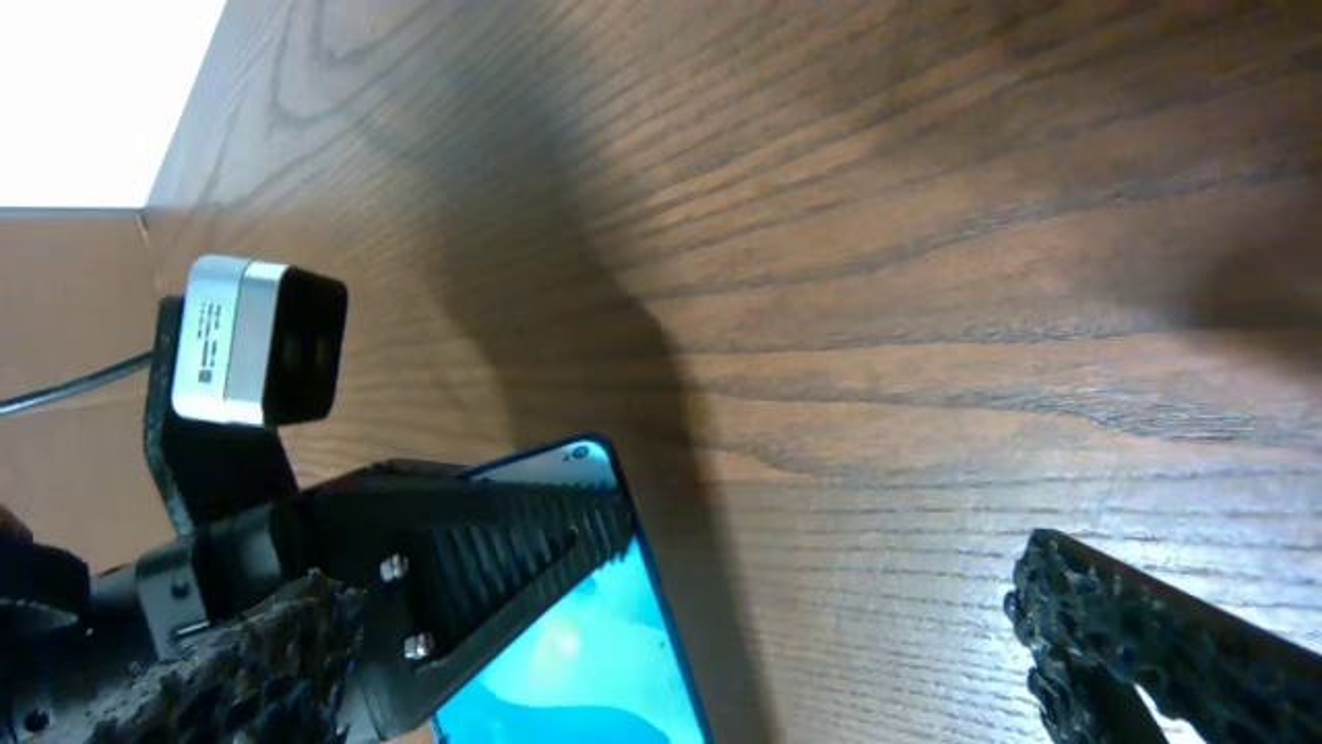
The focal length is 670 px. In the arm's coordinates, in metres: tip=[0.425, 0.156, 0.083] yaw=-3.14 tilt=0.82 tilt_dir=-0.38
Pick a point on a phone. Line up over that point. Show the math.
Phone: at (589, 683)
Where the gripper would land: (931, 475)
Gap right in the picture ~ -0.079 m
Gap up in the picture ~ -0.073 m
Picture right, in the arm's axes = (cos(yaw), sin(yaw)) = (cos(-3.14), sin(-3.14)) = (-1.000, -0.002)
Picture up, in the arm's axes = (-sin(yaw), cos(yaw)) = (0.002, -1.000)
Move = gap right * picture right + gap up * picture up = -0.079 * (-1.000, -0.002) + (-0.073) * (0.002, -1.000) = (0.079, 0.073) m
Target = tip + move = (0.425, 0.156) + (0.079, 0.073) = (0.504, 0.229) m
Length of the move = sqrt(0.079**2 + 0.073**2) = 0.108 m
Lined up already (within 0.02 m)? 0.108 >= 0.02, so no
